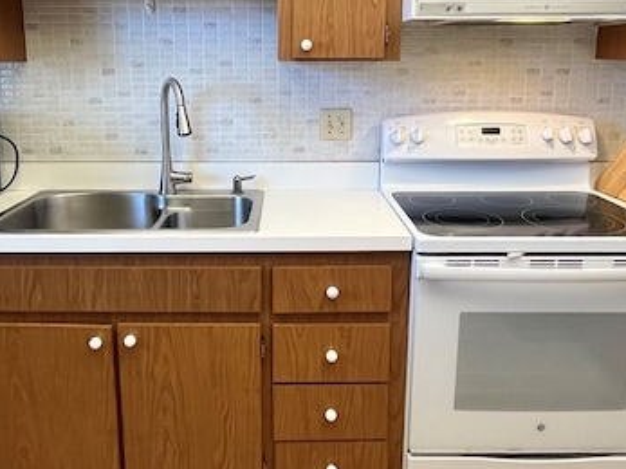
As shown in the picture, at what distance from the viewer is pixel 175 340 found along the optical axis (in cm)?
162

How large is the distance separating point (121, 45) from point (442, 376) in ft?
4.84

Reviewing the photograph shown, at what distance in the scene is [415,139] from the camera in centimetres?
198

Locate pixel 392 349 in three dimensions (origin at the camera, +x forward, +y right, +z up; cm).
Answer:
(167, 22, -31)

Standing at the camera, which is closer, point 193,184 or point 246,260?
point 246,260

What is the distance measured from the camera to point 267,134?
6.70ft

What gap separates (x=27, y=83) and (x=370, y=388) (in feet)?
5.00

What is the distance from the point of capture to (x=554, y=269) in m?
1.54

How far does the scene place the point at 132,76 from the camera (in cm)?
196

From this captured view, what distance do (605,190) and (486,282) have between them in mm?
757

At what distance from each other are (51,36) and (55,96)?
0.67ft

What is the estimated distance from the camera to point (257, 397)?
1687mm

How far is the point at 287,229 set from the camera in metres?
1.60

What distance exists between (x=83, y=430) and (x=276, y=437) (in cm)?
55

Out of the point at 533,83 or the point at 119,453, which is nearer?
the point at 119,453

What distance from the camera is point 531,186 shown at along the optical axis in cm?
206

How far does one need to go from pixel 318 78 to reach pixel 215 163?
0.47 metres

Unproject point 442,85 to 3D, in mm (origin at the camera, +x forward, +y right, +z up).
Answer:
(2023, 455, 529)

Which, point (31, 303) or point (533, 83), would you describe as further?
point (533, 83)

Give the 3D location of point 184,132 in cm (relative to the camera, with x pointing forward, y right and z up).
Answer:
(187, -42, 34)

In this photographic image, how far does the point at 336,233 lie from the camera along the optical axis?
5.13 ft
